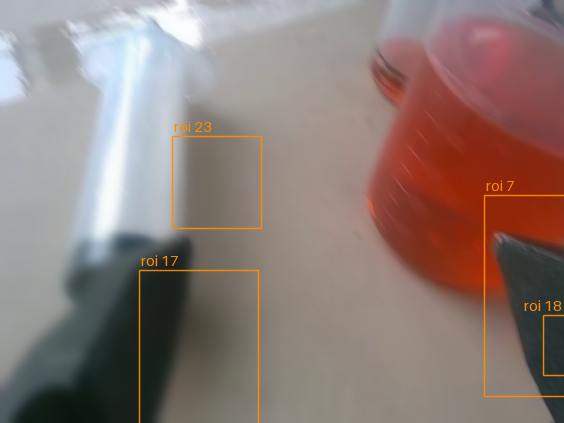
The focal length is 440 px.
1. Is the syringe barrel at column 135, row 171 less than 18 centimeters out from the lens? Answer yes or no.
yes
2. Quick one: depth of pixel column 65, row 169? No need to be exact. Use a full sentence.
The camera is separated from pixel column 65, row 169 by 16 centimeters.
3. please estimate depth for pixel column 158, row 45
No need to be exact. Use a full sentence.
The depth of pixel column 158, row 45 is 19 centimeters.
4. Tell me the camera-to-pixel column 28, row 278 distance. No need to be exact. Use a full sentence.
From the viewpoint of this photo, pixel column 28, row 278 is 13 centimeters away.
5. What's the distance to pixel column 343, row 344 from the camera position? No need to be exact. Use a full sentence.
From the lens, pixel column 343, row 344 is about 14 centimeters away.
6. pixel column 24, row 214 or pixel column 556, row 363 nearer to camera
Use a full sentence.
Looking at pixel column 24, row 214 and pixel column 556, row 363, what sits nearer the lens is pixel column 556, row 363.
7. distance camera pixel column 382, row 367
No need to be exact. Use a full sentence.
From where the picture was taken, pixel column 382, row 367 is about 13 centimeters away.
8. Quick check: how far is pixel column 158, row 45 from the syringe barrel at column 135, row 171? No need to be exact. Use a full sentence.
The segment joining pixel column 158, row 45 and the syringe barrel at column 135, row 171 has a length of 7 centimeters.
